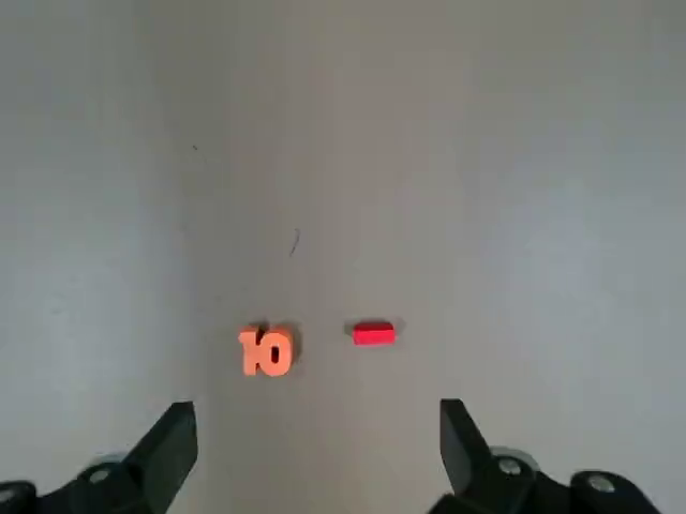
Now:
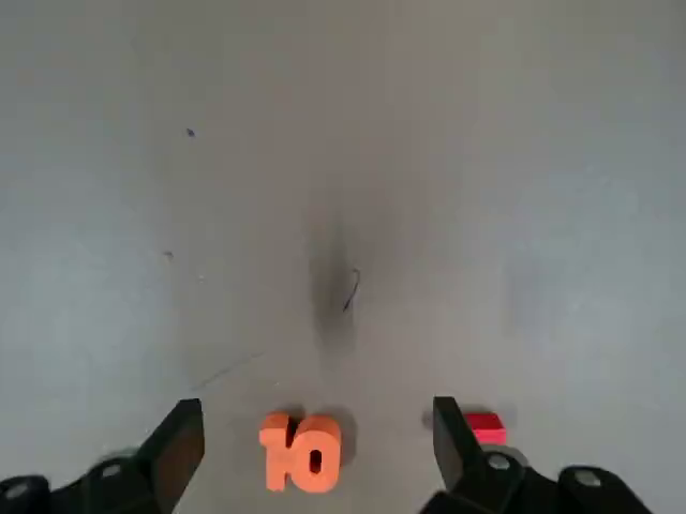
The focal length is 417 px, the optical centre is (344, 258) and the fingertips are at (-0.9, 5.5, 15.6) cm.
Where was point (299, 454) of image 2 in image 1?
[264, 349]
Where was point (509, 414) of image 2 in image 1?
[400, 325]
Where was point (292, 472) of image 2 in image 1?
[260, 362]
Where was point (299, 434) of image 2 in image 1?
[264, 335]
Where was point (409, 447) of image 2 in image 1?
[338, 347]
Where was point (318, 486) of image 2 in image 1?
[277, 371]
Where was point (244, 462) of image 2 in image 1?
[229, 358]
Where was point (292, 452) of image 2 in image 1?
[260, 348]
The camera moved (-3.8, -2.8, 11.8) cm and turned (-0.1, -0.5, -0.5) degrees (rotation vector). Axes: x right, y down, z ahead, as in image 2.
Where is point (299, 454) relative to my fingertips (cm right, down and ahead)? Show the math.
Same point in image 1: (264, 349)
Lens distortion: small
Corrected for the turn = (264, 349) rotated by (0.1, 0.5, 0.5) degrees = (267, 347)
Disparity in y = 347 − 454 = -107 px
Pixels from centre = 347 − 258 = 89 px
Depth = (focal length × move down − pixels from centre × move ahead) / disparity = (417 × (-2.8) − 89 × 11.8) / (-107) = (-1167.6 − 1050.2) / (-107) = -2217.8 / (-107) = 20.7 cm
Right of the camera = (x − centre x) × depth / focal length = (299 − 344) × 20.7 / 417 = -2.2 cm
Down from the camera = (y − centre y) × depth / focal length = (454 − 258) × 20.7 / 417 = 9.7 cm
From the fingertips = (right, down, depth) − fingertips = (-2.2, 9.7, 20.7) − (-0.9, 5.5, 15.6) = (-1.3, 4.2, 5.1) cm
If I closed now, would that point be between the fingertips? no
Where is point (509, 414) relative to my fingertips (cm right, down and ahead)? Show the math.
Same point in image 1: (400, 325)
Lens distortion: small
Corrected for the turn = (400, 325) rotated by (0.1, 0.5, 0.5) degrees = (403, 325)
Disparity in x = 403 − 509 = -106 px
Pixels from centre = 403 − 344 = 59 px
Depth = (focal length × move right − pixels from centre × move ahead) / disparity = (417 × (-3.8) − 59 × 11.8) / (-106) = (-1584.6 − 696.2) / (-106) = -2280.8 / (-106) = 21.5 cm
Right of the camera ≈ 8.6 cm
Down from the camera ≈ 8.2 cm
From the fingertips = (right, down, depth) − fingertips = (8.6, 8.2, 21.5) − (-0.9, 5.5, 15.6) = (9.5, 2.7, 5.9) cm
If I closed now, would that point be between the fingertips? no
